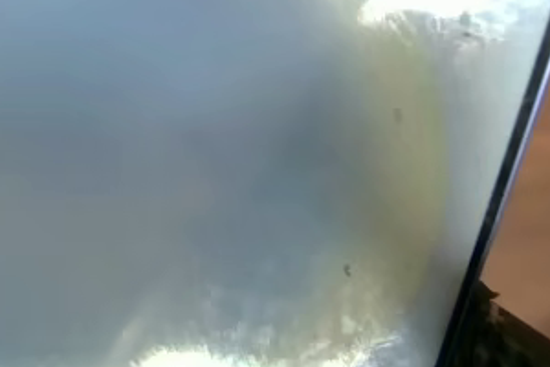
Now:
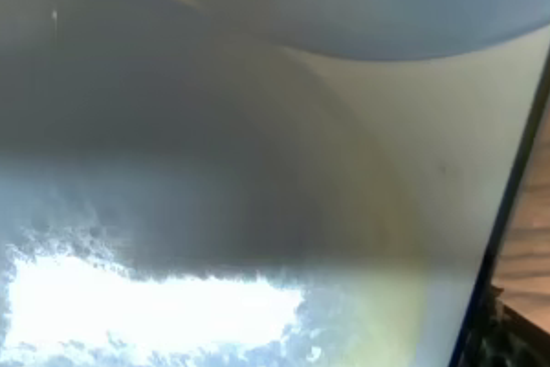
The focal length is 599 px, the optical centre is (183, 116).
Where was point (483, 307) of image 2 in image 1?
on the gripper
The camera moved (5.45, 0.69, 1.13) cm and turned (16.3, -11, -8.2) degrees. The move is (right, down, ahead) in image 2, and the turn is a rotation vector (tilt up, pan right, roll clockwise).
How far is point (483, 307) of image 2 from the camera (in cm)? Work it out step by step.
In image 1: it moves with the camera, so can't triangulate
Depth: about 8.6 cm
